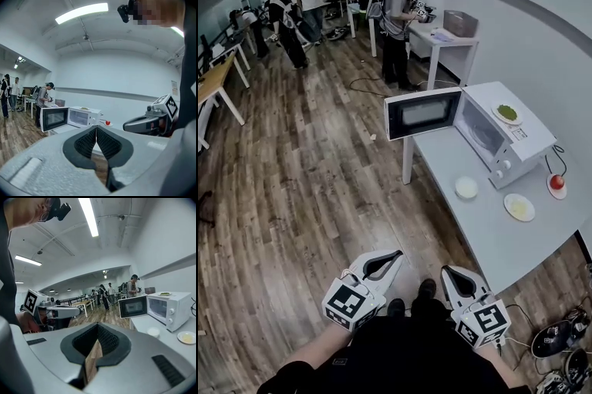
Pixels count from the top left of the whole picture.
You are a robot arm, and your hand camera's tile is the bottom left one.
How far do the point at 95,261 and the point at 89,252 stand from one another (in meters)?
0.590

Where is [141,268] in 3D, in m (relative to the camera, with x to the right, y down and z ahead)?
(1.682, -1.047, 1.798)

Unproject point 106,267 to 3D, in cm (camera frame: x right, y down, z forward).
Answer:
(38.5, -130.5, 242.7)

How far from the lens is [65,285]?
4189 mm

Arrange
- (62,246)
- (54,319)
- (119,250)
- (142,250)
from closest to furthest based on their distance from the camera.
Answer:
(54,319)
(142,250)
(62,246)
(119,250)

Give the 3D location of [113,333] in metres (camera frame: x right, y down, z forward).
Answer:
(0.021, 0.049, 0.067)

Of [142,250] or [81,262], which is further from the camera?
[81,262]

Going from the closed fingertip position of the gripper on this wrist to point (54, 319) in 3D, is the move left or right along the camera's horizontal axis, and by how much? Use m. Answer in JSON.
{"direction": "left", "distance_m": 0.143}

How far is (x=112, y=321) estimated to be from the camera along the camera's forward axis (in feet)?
6.782

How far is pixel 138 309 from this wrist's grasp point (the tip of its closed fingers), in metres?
0.739

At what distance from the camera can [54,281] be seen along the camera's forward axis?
2947 mm

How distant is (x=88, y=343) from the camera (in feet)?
0.256

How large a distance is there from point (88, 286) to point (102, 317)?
9.163 ft

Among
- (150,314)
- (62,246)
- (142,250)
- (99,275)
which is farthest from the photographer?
(99,275)

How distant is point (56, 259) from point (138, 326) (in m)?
4.324

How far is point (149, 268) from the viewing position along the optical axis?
4.403 ft

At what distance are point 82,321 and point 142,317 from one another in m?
2.452

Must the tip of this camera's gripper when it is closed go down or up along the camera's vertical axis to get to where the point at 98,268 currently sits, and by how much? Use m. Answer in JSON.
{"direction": "up", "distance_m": 1.322}

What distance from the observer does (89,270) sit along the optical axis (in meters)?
2.567

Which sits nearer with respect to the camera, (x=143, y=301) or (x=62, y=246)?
(x=143, y=301)

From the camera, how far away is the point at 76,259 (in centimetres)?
259.3

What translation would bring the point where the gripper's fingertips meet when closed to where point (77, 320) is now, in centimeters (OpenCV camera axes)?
(-101.7, 116.0, 257.7)

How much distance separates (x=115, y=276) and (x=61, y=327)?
460.3cm

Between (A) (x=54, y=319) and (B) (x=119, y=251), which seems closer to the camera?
(A) (x=54, y=319)

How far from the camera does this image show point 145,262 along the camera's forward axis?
1438mm

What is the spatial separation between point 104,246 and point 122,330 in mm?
3272

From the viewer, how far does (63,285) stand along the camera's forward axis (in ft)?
13.816
